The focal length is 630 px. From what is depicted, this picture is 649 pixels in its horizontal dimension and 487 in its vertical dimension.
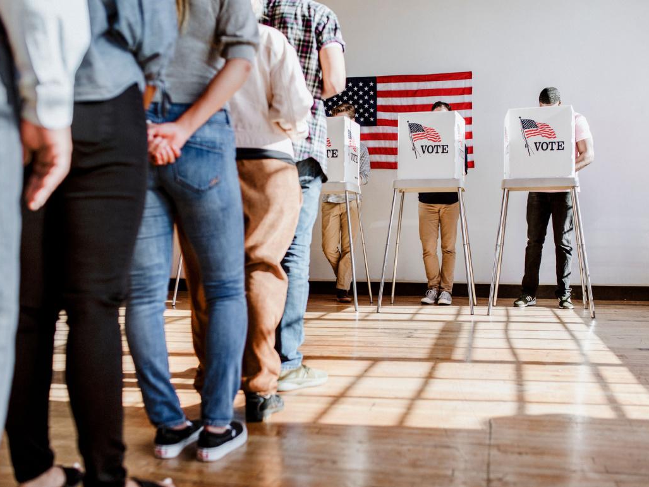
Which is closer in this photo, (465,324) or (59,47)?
(59,47)

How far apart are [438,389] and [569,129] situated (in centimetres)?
214

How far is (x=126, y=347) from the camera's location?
266 centimetres

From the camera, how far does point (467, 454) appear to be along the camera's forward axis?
1.33 meters

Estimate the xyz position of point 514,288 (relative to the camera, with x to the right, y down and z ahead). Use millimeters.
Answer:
(1526, 359, 5058)

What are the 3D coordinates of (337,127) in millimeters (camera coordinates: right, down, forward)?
(80, -699, 3789)

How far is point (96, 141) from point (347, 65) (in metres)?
4.75

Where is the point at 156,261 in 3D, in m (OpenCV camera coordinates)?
(-0.34, 0.04, 1.26)

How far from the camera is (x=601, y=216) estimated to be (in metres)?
4.97

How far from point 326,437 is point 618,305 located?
363 cm

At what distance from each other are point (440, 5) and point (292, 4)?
3.72m

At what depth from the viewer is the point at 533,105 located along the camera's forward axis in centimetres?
506

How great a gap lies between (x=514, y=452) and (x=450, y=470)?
19 cm

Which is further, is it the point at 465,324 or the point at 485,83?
the point at 485,83

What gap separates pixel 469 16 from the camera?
5175mm

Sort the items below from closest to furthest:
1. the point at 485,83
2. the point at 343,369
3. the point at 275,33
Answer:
the point at 275,33 < the point at 343,369 < the point at 485,83

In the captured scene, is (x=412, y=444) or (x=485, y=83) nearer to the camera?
(x=412, y=444)

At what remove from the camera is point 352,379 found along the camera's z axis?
2.05m

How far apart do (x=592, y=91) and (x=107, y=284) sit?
4.89 metres

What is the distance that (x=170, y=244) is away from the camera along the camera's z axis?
1311mm

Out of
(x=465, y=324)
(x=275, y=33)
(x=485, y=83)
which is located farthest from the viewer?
(x=485, y=83)

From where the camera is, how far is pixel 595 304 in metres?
4.49

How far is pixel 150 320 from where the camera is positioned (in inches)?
50.3
